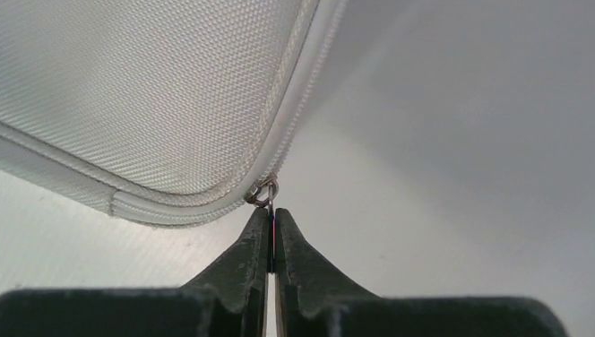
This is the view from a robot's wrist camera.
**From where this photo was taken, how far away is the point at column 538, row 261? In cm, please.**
~22.1 cm.

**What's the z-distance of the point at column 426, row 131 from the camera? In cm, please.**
~21.2 cm.

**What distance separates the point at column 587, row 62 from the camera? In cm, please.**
~20.2 cm.

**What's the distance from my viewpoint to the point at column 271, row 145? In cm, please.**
~12.8 cm.

